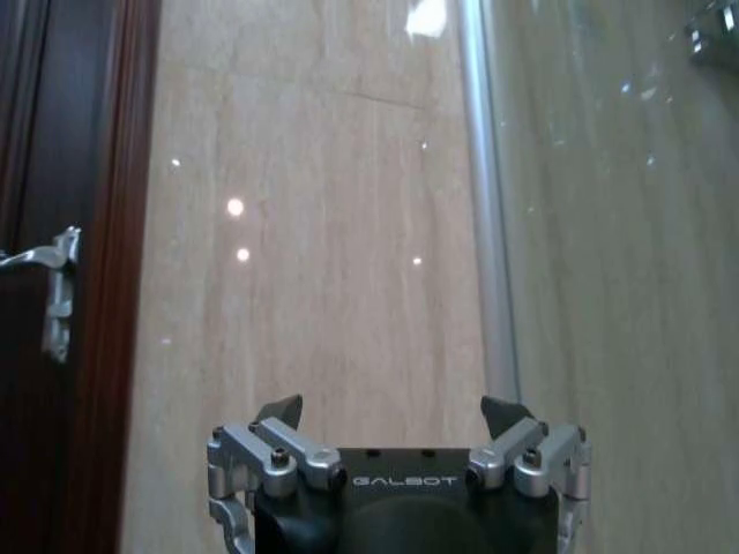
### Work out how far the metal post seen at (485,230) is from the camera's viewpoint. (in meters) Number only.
0.653

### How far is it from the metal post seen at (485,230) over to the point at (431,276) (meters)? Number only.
0.125

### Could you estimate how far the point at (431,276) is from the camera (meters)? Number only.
0.612

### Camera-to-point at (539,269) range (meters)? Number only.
0.659

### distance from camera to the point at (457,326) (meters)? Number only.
0.608

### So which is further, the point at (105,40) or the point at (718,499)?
point at (718,499)

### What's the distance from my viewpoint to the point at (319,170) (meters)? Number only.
0.591

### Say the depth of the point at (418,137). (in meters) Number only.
0.663

